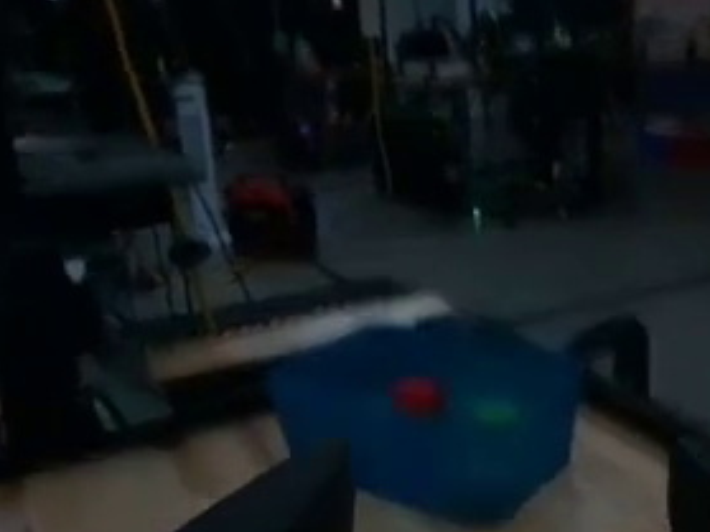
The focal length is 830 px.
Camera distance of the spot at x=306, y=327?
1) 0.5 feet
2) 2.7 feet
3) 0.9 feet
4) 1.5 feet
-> 2) 2.7 feet
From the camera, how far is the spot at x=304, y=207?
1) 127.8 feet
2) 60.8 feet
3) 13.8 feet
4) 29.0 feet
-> 3) 13.8 feet
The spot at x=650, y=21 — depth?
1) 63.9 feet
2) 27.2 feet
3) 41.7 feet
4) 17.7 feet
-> 4) 17.7 feet
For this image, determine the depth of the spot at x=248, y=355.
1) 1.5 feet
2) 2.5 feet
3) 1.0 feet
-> 2) 2.5 feet
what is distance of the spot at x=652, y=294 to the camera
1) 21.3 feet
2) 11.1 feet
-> 2) 11.1 feet
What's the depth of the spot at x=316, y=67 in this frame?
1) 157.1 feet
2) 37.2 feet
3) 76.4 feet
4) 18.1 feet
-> 4) 18.1 feet
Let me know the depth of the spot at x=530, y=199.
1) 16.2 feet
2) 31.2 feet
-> 1) 16.2 feet
